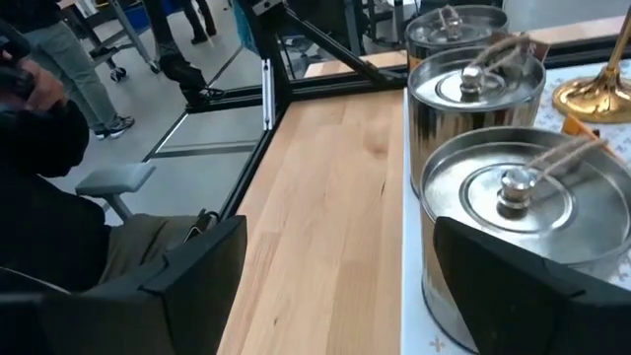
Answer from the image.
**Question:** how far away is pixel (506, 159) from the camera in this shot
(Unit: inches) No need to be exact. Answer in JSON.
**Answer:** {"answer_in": 6}

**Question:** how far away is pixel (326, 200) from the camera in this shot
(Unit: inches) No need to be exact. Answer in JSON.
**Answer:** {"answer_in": 19}

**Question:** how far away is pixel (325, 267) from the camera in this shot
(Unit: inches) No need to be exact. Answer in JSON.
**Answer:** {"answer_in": 16}

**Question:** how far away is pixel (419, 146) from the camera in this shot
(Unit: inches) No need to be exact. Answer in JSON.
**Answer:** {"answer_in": 8}

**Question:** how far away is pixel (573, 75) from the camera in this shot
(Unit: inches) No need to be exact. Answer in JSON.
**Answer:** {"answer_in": 12}

